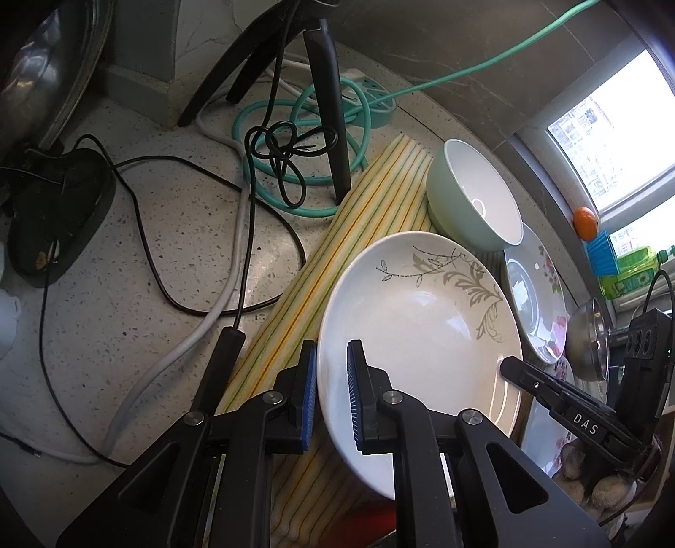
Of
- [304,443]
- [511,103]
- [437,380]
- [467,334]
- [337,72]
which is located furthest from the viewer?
[511,103]

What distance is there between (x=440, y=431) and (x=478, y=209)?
22.1cm

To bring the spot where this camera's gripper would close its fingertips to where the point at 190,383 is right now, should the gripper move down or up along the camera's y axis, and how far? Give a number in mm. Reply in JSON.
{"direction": "down", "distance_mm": 34}

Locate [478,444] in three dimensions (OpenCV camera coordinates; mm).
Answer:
(41, 46, 54)

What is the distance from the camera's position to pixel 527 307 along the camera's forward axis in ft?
0.85

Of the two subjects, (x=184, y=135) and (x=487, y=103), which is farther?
(x=487, y=103)

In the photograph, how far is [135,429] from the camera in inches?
4.53

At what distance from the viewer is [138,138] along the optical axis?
0.17m

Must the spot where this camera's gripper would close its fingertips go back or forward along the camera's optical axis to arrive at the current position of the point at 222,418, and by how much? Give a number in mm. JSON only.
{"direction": "back", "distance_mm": 60}

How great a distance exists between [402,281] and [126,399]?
0.20 meters

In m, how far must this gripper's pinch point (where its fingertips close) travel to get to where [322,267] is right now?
0.06

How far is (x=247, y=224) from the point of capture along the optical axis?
0.627 feet

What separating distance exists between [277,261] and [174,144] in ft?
0.52

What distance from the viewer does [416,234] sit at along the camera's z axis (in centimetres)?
17.0

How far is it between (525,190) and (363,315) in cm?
43.1

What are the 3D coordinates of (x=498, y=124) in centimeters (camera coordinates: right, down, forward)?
(26.7, -25.2, 29.9)

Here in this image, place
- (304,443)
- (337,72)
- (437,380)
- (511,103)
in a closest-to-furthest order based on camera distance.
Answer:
(304,443) < (337,72) < (437,380) < (511,103)

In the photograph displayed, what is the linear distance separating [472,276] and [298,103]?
0.676ft

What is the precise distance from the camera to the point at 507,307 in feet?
0.60

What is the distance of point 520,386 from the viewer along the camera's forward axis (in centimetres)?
15.2

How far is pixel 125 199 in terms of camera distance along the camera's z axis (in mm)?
157

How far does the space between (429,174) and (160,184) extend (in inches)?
8.97

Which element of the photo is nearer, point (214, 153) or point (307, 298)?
point (307, 298)

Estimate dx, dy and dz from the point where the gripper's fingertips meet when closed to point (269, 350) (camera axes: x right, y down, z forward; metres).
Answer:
(-0.036, 0.005, 0.012)

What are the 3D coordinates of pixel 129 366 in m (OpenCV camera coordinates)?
(-0.138, 0.059, 0.129)

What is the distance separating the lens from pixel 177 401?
0.14 m

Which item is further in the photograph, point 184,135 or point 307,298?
point 184,135
